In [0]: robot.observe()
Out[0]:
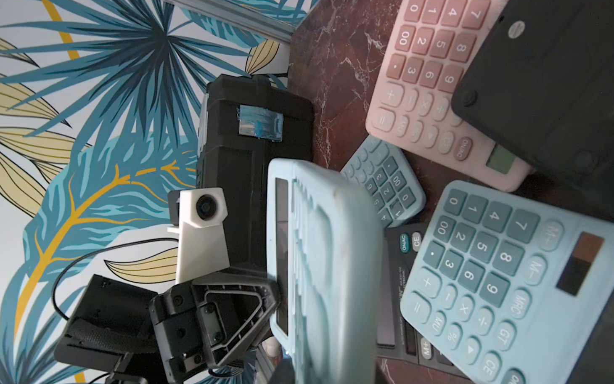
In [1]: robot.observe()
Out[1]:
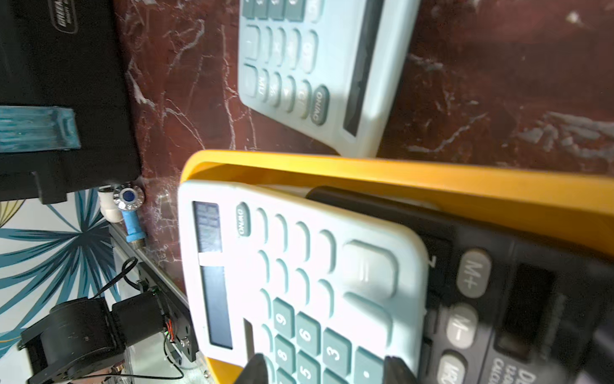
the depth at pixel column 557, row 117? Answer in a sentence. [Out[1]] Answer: Pixel column 557, row 117 sits about 10.1 cm away.
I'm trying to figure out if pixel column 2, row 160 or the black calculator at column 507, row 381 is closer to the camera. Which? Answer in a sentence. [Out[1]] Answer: It's the black calculator at column 507, row 381.
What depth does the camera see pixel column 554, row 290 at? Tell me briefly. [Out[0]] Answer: 15.7 cm, roughly.
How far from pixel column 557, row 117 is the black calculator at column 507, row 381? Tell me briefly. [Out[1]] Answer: Roughly 9.1 cm in a straight line.
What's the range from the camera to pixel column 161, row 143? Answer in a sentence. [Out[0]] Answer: I'd estimate 63.1 cm.
